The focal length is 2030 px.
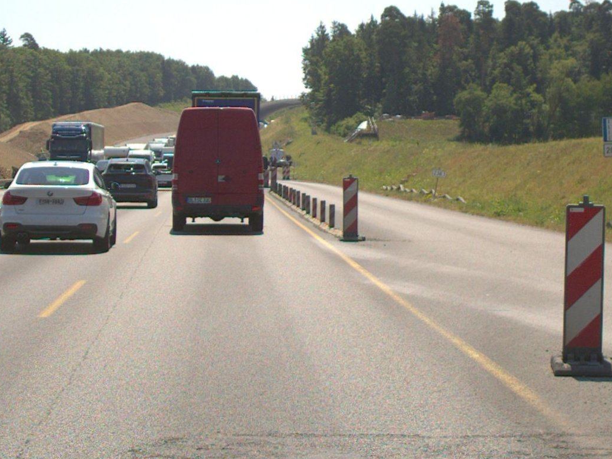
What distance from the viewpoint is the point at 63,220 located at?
31.9 m

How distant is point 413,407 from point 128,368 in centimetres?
301

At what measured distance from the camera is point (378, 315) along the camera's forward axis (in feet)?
65.4

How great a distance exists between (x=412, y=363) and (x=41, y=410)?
3.96 m

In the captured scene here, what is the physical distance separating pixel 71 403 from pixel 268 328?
20.7 feet

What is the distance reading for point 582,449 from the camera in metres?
11.0

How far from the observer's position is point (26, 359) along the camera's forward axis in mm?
15416

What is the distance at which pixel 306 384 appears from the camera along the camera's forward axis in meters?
14.0

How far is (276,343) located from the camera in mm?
16856

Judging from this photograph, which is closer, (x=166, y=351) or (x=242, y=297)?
(x=166, y=351)

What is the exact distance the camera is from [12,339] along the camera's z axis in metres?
17.1

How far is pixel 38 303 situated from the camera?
21.0m

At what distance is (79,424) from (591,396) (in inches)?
142

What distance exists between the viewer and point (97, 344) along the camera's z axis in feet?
54.5

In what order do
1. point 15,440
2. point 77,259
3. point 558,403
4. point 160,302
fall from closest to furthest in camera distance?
1. point 15,440
2. point 558,403
3. point 160,302
4. point 77,259

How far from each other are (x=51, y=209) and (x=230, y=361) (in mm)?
16995

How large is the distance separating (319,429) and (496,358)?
4.34 meters

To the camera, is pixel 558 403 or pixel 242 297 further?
pixel 242 297

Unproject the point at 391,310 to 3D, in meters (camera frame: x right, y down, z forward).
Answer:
(0.87, 0.81, 20.72)

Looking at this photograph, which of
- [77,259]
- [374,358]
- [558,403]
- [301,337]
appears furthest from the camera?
[77,259]

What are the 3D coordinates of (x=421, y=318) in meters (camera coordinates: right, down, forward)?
(1.13, 0.86, 19.87)

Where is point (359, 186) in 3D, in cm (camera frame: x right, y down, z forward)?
(102, -81, 3869)
